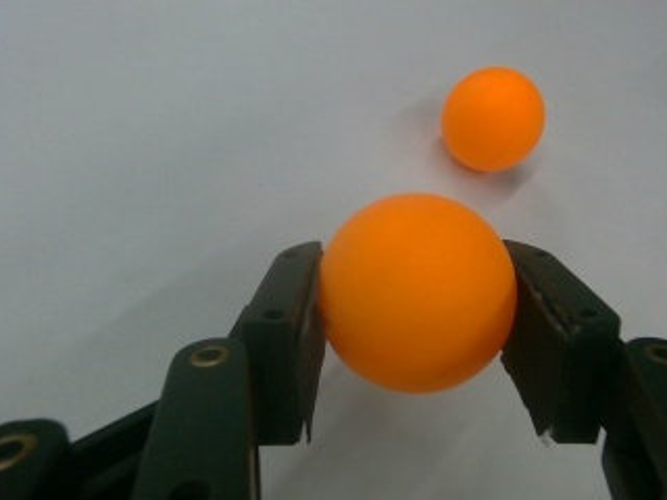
Prompt: how far is the spot at pixel x=538, y=457 from the spot at pixel x=405, y=251 in real life
Reply in plain English.
Response: My estimate is 10 cm.

Prompt: Which has more distance from the camera: the spot at pixel x=538, y=457 or the spot at pixel x=513, y=94? Reply in plain English.
Response: It's the spot at pixel x=513, y=94.

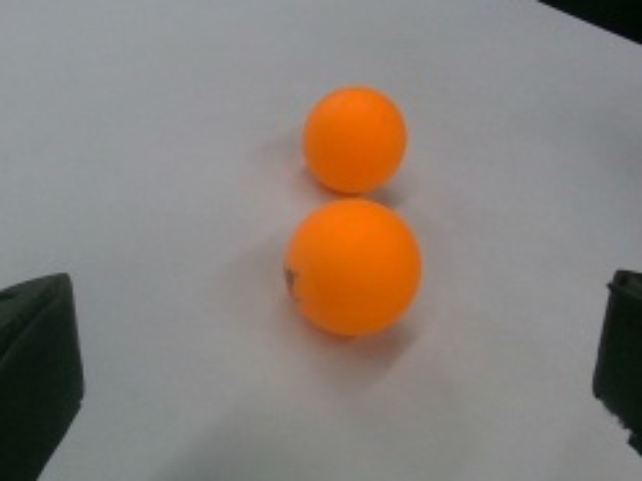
Prompt: how far is the spot at pixel x=554, y=240 from the spot at pixel x=110, y=63 in real life
Reply in plain English.
Response: My estimate is 21 cm.

Prompt: Which has more distance from the camera: the spot at pixel x=292, y=274 or the spot at pixel x=554, y=240? Reply in plain English.
Response: It's the spot at pixel x=554, y=240.

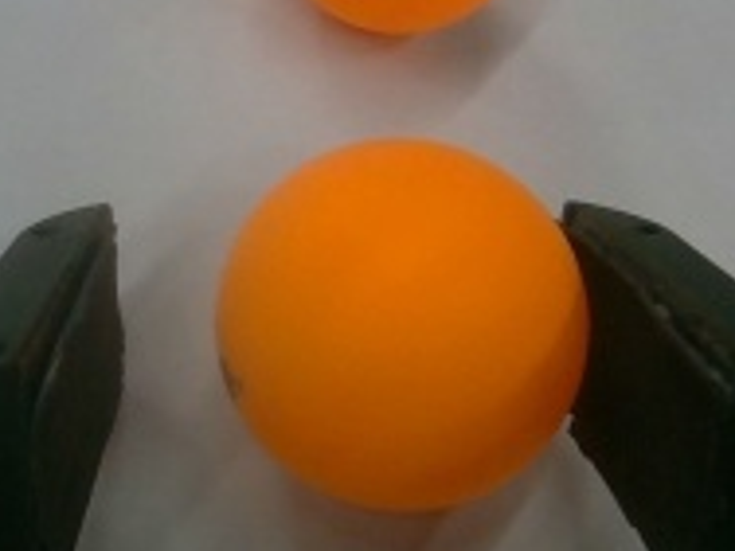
Prompt: how far is the spot at pixel x=123, y=400 from the spot at pixel x=521, y=224 in real life
Reply in plain English.
Response: My estimate is 6 cm.

Prompt: Which has more distance from the camera: the spot at pixel x=615, y=177 or the spot at pixel x=267, y=541? Reply in plain English.
Response: It's the spot at pixel x=615, y=177.

